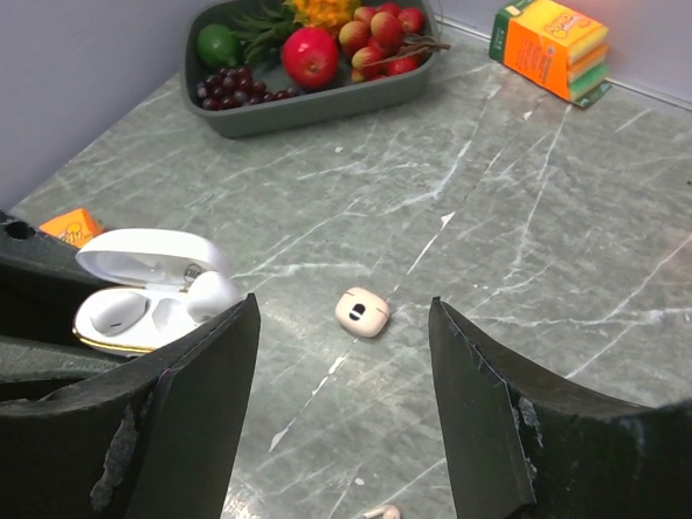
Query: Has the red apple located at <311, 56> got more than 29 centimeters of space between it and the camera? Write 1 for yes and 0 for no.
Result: 1
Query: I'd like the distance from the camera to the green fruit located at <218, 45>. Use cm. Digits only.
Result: 66.3
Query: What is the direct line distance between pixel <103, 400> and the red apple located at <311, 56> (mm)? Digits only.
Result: 615
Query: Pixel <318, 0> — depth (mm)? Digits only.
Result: 631
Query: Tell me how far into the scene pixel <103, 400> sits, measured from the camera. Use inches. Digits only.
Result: 2.7
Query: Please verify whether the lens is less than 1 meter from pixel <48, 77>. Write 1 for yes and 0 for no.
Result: 1
